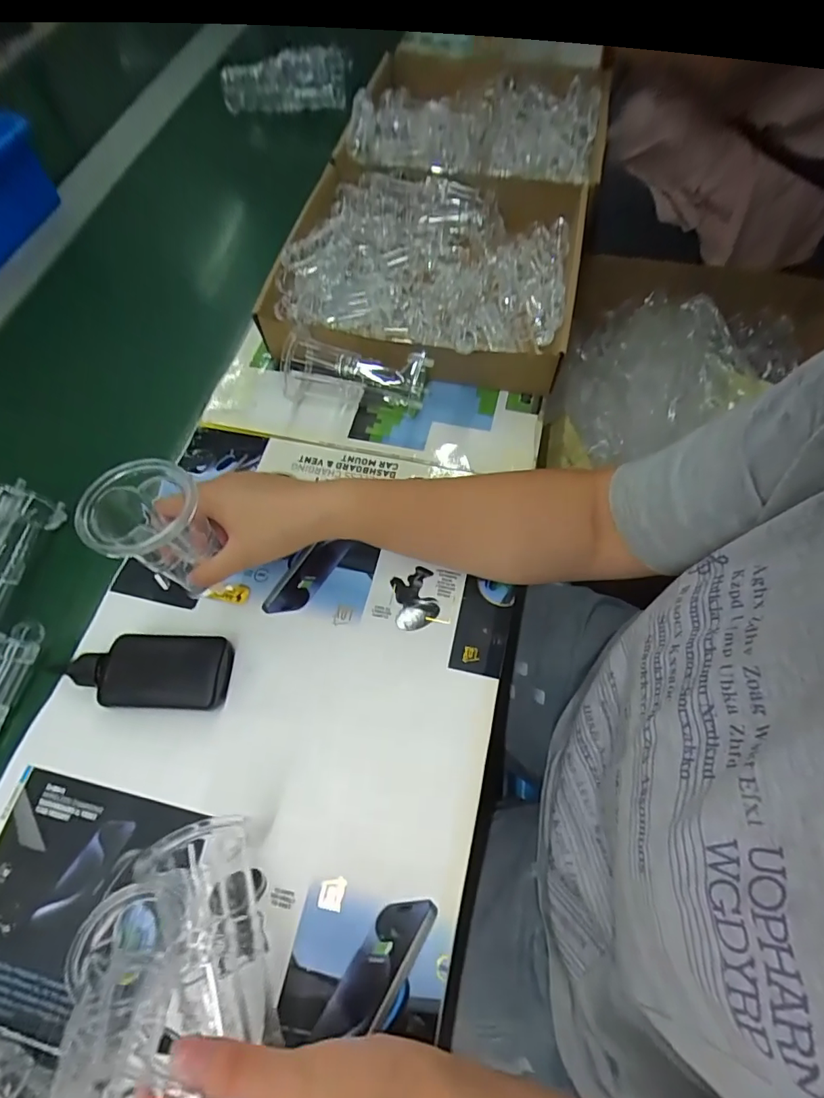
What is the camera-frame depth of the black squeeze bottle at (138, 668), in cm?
38.7
